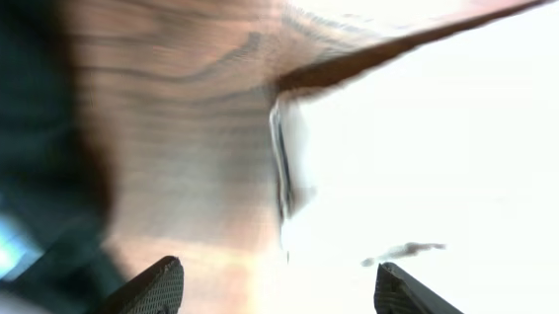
Prompt: distance from fingertips to the black garment at pixel (x=24, y=154), in m?
Response: 0.104

